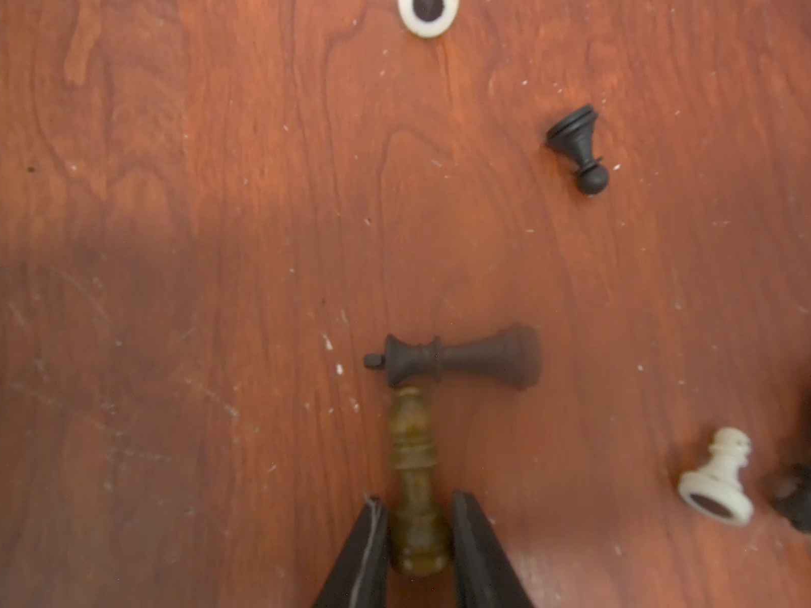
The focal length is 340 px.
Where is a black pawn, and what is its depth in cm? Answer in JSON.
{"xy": [578, 150], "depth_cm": 10.9}
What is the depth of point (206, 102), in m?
0.115
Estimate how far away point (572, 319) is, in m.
0.110
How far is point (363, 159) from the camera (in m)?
0.114
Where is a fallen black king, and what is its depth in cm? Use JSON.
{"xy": [457, 360], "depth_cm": 10.4}
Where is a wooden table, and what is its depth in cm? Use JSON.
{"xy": [155, 211], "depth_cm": 10.9}
